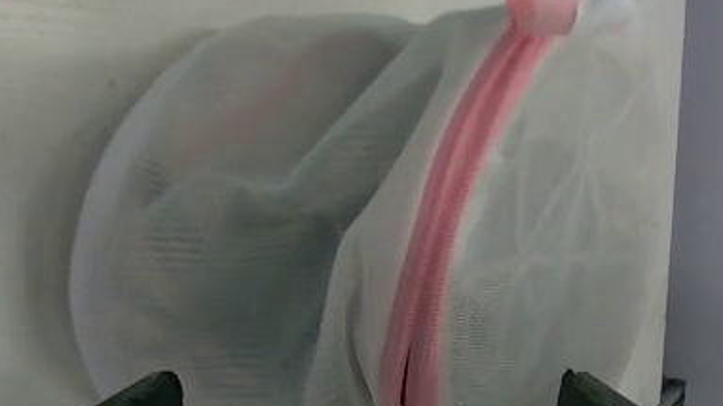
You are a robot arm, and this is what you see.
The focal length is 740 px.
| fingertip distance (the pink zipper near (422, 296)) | 0.02 m |
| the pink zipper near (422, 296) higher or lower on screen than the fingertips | higher |
